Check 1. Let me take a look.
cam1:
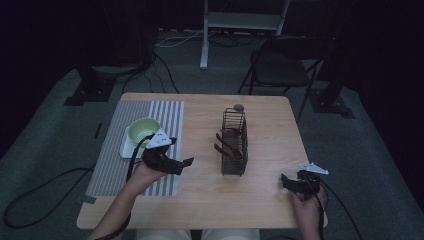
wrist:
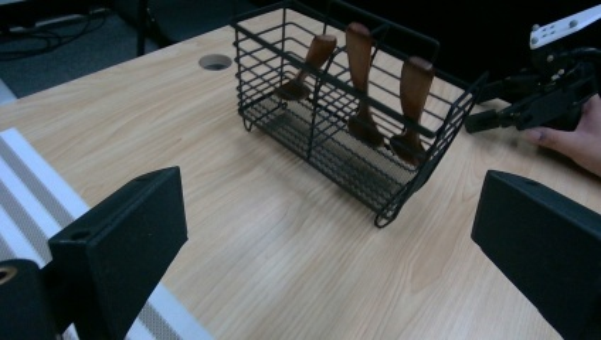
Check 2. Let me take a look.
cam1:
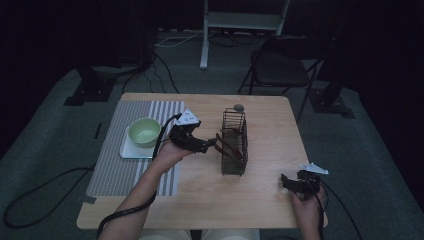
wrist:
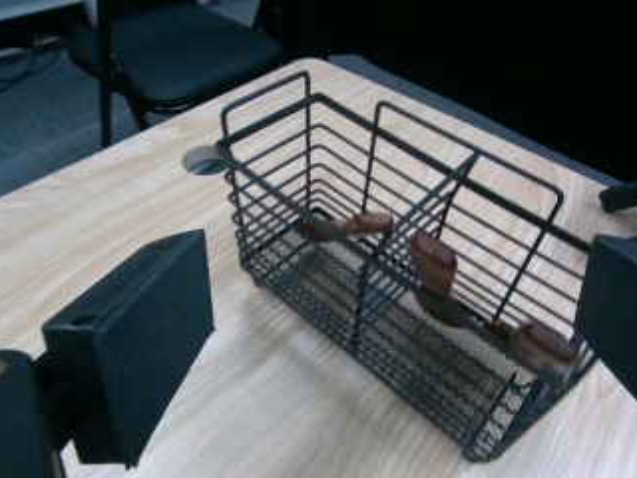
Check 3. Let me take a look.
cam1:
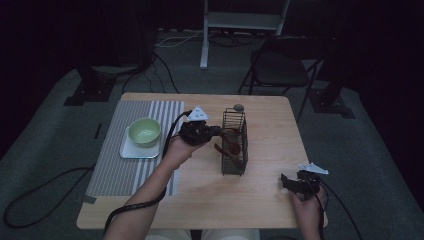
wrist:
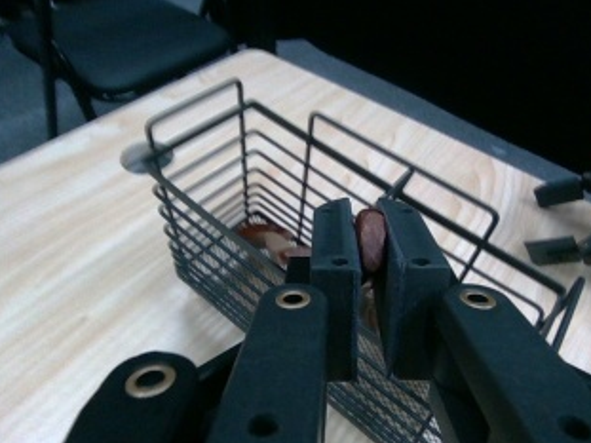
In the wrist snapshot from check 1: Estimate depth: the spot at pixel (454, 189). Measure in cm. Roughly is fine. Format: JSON {"answer_cm": 33}
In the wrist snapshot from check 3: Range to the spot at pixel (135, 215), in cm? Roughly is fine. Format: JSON {"answer_cm": 36}
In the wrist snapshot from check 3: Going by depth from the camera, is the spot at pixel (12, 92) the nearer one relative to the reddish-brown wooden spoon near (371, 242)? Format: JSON {"answer": false}
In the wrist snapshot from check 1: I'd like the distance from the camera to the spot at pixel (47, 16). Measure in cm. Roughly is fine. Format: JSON {"answer_cm": 158}
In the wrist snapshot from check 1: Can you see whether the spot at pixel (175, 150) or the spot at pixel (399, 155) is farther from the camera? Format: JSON {"answer": "spot at pixel (175, 150)"}
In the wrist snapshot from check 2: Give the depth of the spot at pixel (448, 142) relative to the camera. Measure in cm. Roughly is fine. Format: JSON {"answer_cm": 47}
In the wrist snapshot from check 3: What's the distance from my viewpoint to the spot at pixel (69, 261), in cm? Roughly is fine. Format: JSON {"answer_cm": 32}
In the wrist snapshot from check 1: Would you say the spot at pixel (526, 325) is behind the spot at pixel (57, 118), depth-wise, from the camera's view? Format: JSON {"answer": false}
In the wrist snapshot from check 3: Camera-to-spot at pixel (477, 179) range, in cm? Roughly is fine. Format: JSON {"answer_cm": 42}
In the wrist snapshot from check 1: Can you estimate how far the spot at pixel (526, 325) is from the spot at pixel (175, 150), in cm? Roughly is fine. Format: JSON {"answer_cm": 36}
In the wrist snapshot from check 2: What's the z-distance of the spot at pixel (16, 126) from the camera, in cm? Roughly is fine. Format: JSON {"answer_cm": 143}
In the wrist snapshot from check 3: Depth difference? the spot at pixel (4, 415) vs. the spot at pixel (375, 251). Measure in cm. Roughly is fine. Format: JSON {"answer_cm": 16}
